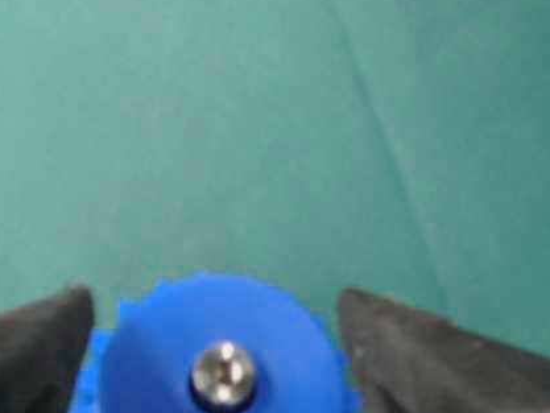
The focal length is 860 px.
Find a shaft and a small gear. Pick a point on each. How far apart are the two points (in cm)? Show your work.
Shaft: at (223, 371), depth ≈ 16.3 cm
Small gear: at (219, 411), depth ≈ 16.2 cm
Difference across the image ≈ 0.7 cm
Depth difference = 16.3 − 16.2 = 0.1 cm
Distance = √(difference across the image² + depth difference²) = √(0.7² + 0.1²) = 0.7 cm
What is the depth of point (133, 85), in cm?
25.5
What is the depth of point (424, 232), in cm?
24.0
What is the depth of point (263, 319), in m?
0.174
